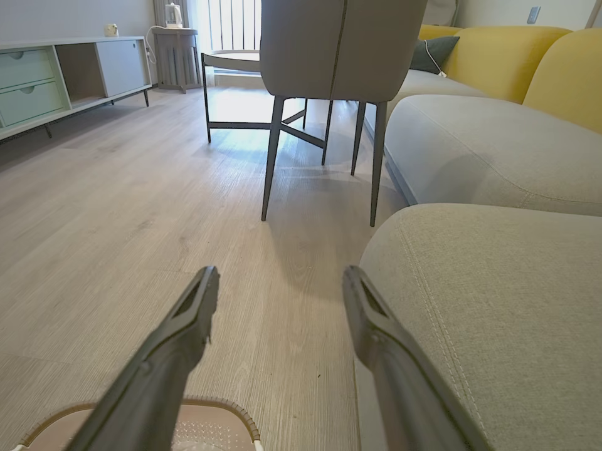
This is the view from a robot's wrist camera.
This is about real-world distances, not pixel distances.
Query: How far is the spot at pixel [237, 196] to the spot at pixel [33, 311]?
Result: 2.5 ft.
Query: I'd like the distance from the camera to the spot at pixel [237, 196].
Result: 4.1 ft.
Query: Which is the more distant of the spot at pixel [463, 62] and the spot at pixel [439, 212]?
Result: The spot at pixel [463, 62].
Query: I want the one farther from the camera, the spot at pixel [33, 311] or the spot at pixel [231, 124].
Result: The spot at pixel [231, 124].
